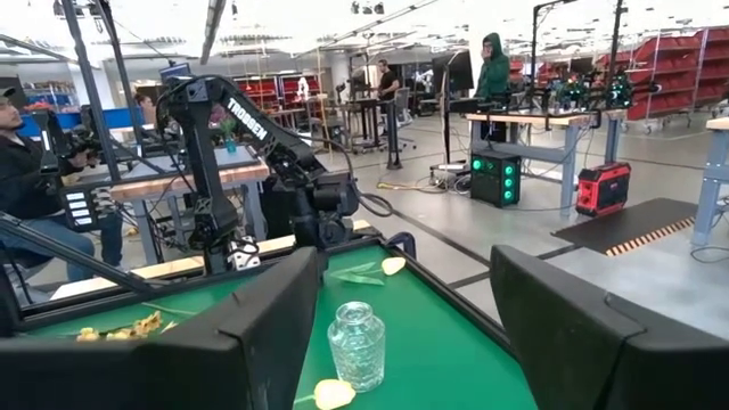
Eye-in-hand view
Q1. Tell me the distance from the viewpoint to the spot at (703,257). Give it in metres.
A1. About 2.345 metres

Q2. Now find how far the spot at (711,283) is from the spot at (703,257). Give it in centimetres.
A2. About 34.2 centimetres

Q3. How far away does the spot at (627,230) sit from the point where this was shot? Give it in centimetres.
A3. About 283.5 centimetres

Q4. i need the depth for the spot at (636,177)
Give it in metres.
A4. About 4.083 metres

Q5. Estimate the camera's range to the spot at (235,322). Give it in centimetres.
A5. About 6.2 centimetres

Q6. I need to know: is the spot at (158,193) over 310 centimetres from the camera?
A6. No

